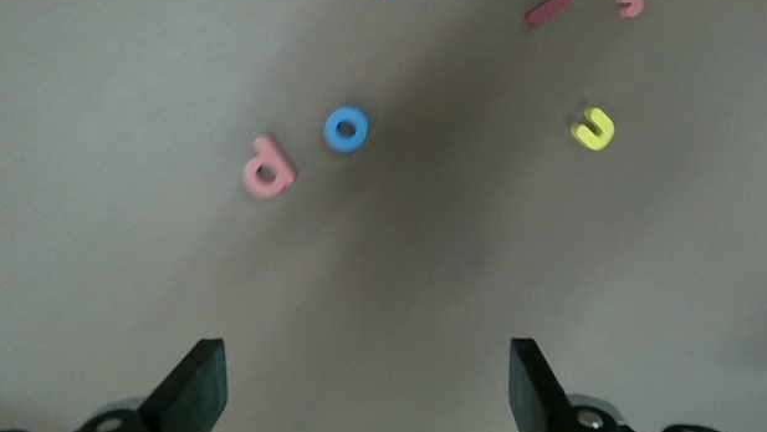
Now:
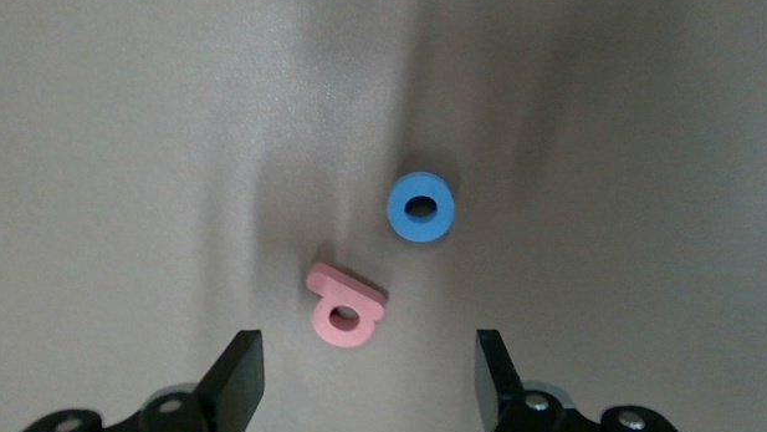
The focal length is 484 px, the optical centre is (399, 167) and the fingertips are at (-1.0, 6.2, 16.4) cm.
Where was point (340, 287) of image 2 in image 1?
[272, 154]
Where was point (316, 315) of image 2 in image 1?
[248, 165]
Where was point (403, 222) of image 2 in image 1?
[331, 133]
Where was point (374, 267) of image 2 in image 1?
[299, 152]
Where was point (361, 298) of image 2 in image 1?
[281, 167]
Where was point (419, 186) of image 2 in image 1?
[350, 116]
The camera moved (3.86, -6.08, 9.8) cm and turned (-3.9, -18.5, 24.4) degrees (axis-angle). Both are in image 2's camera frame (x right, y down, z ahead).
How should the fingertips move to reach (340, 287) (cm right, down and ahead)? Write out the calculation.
In image 1: (272, 154)
Lens distortion: small
Without the rotation = (272, 154) rotated by (3.9, 18.5, -24.4) degrees = (425, 142)
Disparity in y = 142 - 287 = -145 px
Pixels from centre = 142 - 167 = -25 px
Depth = (focal length · move down - pixels from centre · move ahead) / disparity = (484 · (-6.08) - (-25) · 9.8) / (-145) = (-2942.72 - (-245)) / (-145) = -2697.72 / (-145) = 18.6 cm
Right of the camera = (x - centre x) · depth / focal length = (340 - 399) · 18.6 / 484 = -2.3 cm
Down from the camera = (y - centre y) · depth / focal length = (287 - 167) · 18.6 / 484 = 4.6 cm
From the fingertips = (right, down, depth) - fingertips = (-2.3, 4.6, 18.6) - (-1.0, 6.2, 16.4) = (-1.3, -1.6, 2.2) cm
Between the fingers? no
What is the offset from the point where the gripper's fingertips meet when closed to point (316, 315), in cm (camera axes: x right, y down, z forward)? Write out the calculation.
In image 1: (248, 165)
Lens distortion: small
Without the rotation = (248, 165) rotated by (3.9, 18.5, -24.4) degrees = (410, 161)
Disparity in y = 161 - 315 = -154 px
Pixels from centre = 161 - 167 = -6 px
Depth = (focal length · move down - pixels from centre · move ahead) / disparity = (484 · (-6.08) - (-6) · 9.8) / (-154) = (-2942.72 - (-58.8)) / (-154) = -2883.92 / (-154) = 18.7 cm
Right of the camera = (x - centre x) · depth / focal length = (316 - 399) · 18.7 / 484 = -3.2 cm
Down from the camera = (y - centre y) · depth / focal length = (315 - 167) · 18.7 / 484 = 5.7 cm
From the fingertips = (right, down, depth) - fingertips = (-3.2, 5.7, 18.7) - (-1.0, 6.2, 16.4) = (-2.2, -0.5, 2.3) cm
Between the fingers? no
